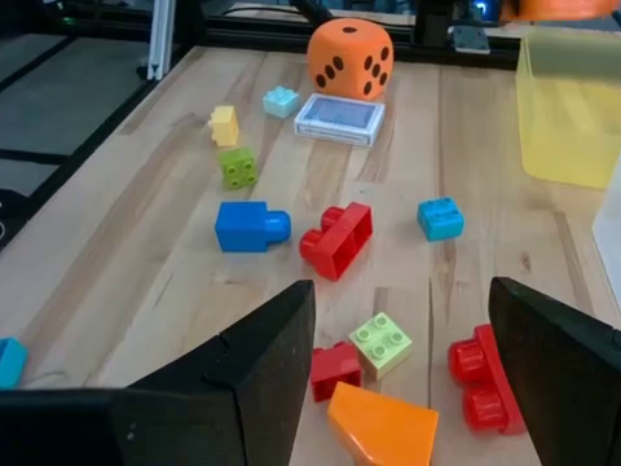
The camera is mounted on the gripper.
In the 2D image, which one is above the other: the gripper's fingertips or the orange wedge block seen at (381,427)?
The gripper's fingertips
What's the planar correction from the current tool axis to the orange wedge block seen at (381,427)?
5 millimeters to the left, 131 millimeters down
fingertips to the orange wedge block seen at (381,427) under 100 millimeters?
No
